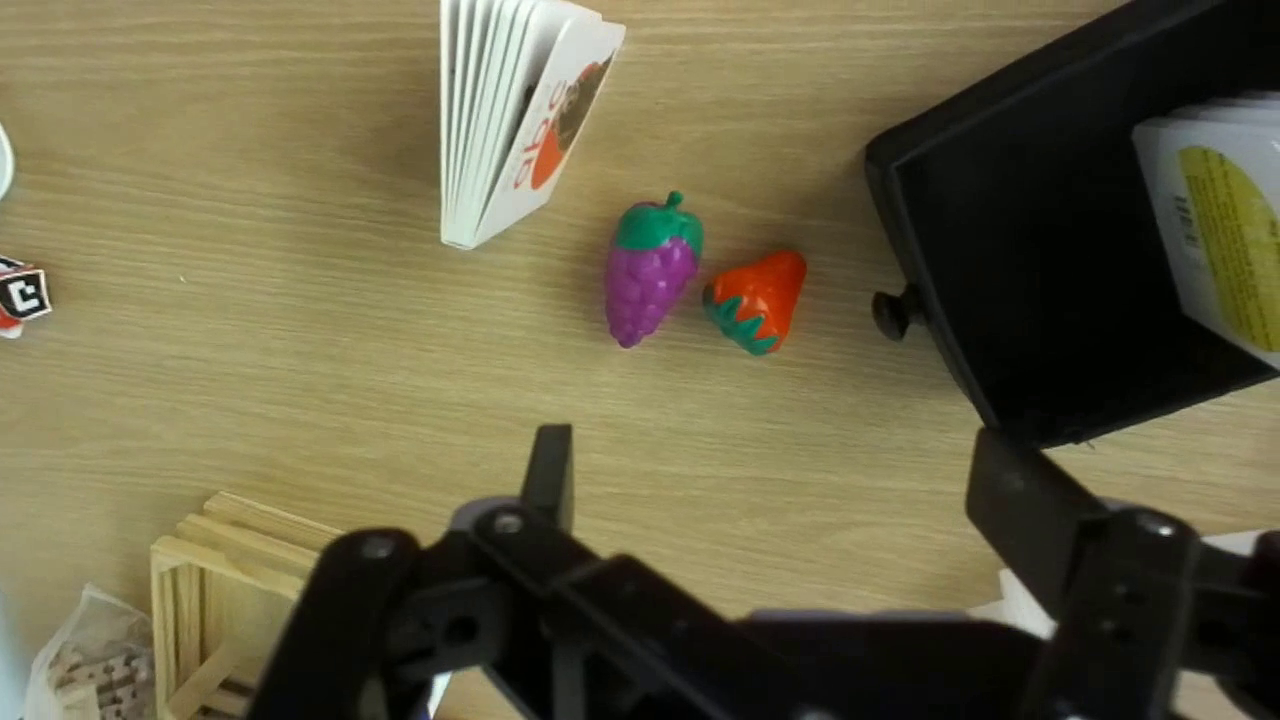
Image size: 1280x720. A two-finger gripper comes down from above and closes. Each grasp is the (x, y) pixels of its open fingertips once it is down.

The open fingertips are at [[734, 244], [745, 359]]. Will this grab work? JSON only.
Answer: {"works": true}

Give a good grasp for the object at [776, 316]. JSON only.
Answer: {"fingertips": [[713, 332], [810, 262]]}

